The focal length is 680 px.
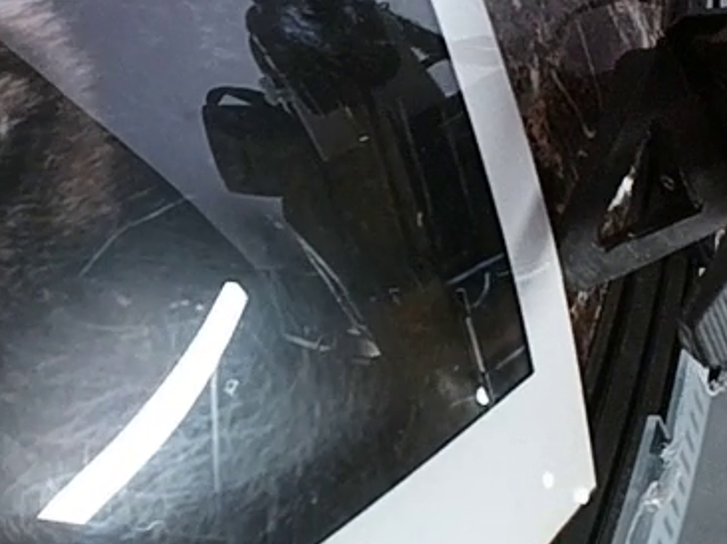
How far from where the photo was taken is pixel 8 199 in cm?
8.6

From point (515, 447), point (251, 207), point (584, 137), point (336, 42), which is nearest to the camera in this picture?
point (251, 207)

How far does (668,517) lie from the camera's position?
0.854 ft

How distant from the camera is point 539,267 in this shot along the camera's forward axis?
19.1 cm

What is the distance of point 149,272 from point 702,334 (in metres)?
0.113

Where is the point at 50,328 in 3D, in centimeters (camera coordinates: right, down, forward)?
(-4.4, 0.7, 8.8)

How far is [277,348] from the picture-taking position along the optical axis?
118mm

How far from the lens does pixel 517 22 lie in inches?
8.10

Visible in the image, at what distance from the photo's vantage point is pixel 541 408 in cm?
18.5

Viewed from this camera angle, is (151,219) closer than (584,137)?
Yes

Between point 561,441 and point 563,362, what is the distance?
0.93 inches

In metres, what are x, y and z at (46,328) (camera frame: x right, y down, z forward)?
(-0.044, 0.007, 0.088)

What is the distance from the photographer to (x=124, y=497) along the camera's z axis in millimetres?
93

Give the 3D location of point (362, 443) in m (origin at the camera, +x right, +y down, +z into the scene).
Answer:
(0.000, 0.034, 0.131)

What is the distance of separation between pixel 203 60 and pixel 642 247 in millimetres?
147

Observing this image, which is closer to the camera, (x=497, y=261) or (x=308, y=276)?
(x=308, y=276)

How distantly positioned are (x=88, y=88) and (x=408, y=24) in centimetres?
8.8

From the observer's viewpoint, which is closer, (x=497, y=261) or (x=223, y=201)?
(x=223, y=201)

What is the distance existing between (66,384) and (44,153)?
34mm

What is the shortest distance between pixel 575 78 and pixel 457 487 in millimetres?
154

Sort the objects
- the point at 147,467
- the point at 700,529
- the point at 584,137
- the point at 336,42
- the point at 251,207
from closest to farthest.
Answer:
1. the point at 147,467
2. the point at 251,207
3. the point at 336,42
4. the point at 584,137
5. the point at 700,529

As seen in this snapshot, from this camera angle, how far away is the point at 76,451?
8.9cm

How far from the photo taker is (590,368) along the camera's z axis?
0.703 feet
